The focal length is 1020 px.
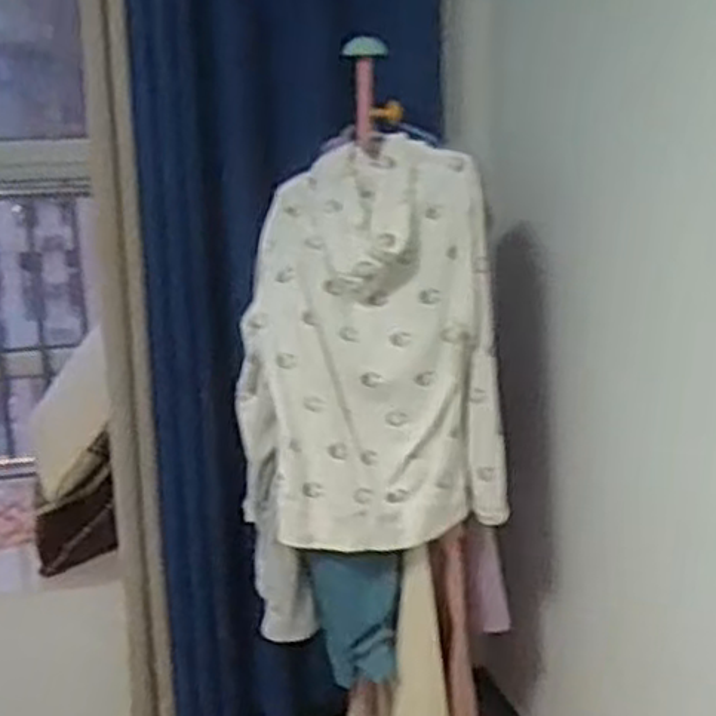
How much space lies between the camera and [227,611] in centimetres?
237.6

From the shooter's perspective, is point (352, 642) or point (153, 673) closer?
point (352, 642)

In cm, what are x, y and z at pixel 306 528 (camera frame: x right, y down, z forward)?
(-9.3, 30.4, 182.1)

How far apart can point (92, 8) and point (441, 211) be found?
0.784 m

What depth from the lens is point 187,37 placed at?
2034 millimetres

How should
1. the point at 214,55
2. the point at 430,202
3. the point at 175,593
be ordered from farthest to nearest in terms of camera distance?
the point at 175,593
the point at 214,55
the point at 430,202

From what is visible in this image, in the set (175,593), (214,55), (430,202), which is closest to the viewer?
(430,202)

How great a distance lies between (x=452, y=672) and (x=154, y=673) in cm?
77.5

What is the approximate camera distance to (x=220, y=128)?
2.114 metres

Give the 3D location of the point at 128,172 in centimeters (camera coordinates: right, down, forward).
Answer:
(-46.1, -37.2, 206.0)

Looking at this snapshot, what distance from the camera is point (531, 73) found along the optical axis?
92.72 inches

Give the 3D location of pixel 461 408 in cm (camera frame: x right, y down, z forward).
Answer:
(19.0, 9.2, 187.0)

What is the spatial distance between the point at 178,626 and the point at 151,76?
4.009 ft

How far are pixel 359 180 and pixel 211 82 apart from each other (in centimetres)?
44.0

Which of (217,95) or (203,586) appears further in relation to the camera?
(203,586)

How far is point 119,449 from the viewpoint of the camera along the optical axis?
2.243m

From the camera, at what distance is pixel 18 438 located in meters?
2.834

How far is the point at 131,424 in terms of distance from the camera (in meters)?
2.228

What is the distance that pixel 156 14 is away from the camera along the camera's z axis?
1997 mm

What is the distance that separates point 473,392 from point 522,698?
3.122 ft

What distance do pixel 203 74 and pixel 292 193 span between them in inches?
14.75

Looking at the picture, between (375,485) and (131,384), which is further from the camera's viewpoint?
(131,384)

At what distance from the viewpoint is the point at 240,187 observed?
7.074 ft
